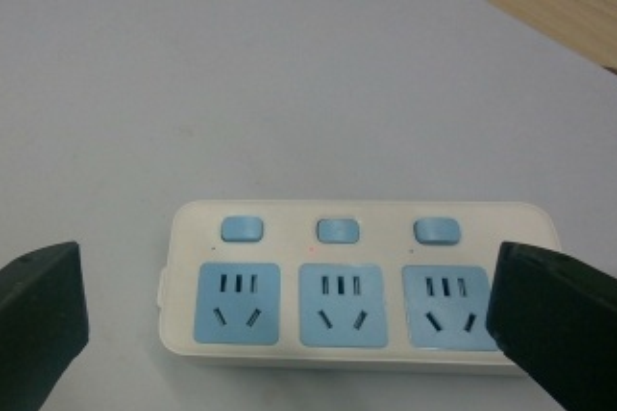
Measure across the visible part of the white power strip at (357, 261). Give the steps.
Actual span ≈ 7.1 cm
Opposite edges: (356, 368), (359, 203)
Span in pixels = √((359 - 356)² + (368 - 203)²) = 165 px
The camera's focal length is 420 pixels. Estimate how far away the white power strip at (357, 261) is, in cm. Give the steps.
Depth = focal length · actual span / span in pixels = 420 · 7.1 / 165 = 18.1 cm
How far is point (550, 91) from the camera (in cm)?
24.3
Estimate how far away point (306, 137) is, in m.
0.242
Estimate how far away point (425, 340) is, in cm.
15.9
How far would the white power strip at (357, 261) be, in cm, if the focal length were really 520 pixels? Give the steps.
Depth = focal length · actual span / span in pixels = 520 · 7.1 / 165 = 22.4 cm
